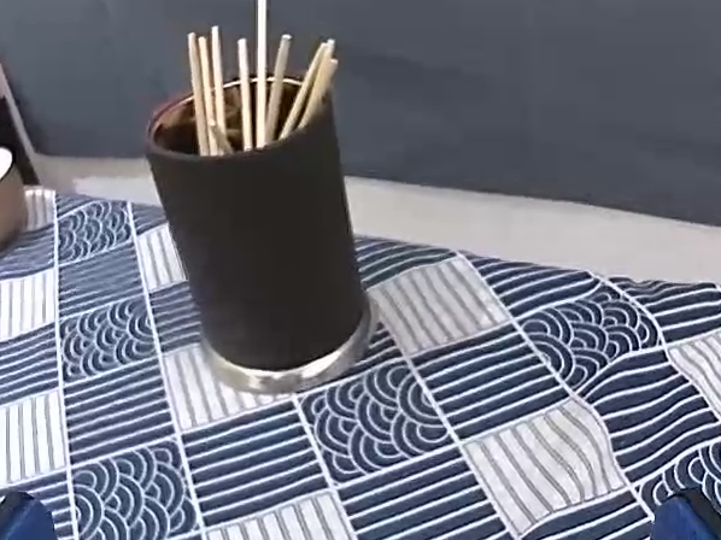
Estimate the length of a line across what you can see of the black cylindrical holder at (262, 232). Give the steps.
Real span ≈ 10.0 cm
Edge pixels: (178, 254), (350, 223)
Apparent span = √((350 − 178)² + (254 − 223)²) = 175 px
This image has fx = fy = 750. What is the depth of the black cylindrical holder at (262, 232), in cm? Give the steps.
Distance from the camera = focal length × real span / apparent span = 750 × 10.0 / 175 = 42.9 cm
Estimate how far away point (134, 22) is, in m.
0.607
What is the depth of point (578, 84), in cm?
47.7
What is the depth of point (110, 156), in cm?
73.8
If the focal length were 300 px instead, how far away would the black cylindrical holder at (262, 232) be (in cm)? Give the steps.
Distance from the camera = focal length × real span / apparent span = 300 × 10.0 / 175 = 17.1 cm
